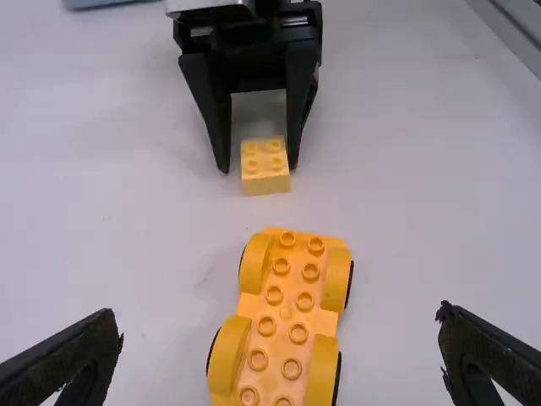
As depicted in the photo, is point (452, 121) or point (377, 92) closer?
point (452, 121)

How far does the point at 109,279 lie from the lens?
0.205 m

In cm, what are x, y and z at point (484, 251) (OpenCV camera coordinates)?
(12.5, 2.7, 19.8)

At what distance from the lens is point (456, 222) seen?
0.691 feet

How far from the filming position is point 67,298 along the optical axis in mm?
200

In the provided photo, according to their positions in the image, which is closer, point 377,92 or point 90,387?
point 90,387

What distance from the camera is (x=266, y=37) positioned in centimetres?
21.0

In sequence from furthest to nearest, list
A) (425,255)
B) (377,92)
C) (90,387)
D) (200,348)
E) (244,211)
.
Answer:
(377,92)
(244,211)
(425,255)
(200,348)
(90,387)

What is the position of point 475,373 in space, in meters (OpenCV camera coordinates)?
(0.049, 0.042, 0.081)

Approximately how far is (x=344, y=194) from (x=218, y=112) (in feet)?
0.337

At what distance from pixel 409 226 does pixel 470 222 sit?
3.9 cm

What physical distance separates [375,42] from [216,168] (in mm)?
215

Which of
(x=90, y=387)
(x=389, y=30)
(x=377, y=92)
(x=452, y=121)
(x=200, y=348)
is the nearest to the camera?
(x=90, y=387)

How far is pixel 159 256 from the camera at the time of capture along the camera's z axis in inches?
8.34

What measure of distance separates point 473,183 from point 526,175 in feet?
0.123

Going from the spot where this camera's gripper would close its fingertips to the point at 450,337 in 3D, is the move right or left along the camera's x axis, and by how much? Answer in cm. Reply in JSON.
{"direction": "right", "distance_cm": 4.7}

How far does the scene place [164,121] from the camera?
0.285 m

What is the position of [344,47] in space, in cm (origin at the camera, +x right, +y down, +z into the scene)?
(6.7, -15.9, 32.9)

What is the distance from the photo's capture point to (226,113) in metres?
0.243

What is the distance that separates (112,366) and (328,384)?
0.086m

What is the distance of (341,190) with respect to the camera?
0.758 feet

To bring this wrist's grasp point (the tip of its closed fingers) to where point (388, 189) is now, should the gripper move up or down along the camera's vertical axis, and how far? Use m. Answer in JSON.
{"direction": "up", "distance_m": 0.046}

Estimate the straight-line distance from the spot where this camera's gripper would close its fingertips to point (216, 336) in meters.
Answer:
0.073

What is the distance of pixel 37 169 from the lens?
263 mm

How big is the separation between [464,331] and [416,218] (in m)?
0.141

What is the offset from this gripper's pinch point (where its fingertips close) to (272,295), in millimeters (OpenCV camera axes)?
(-3, 11, 74)
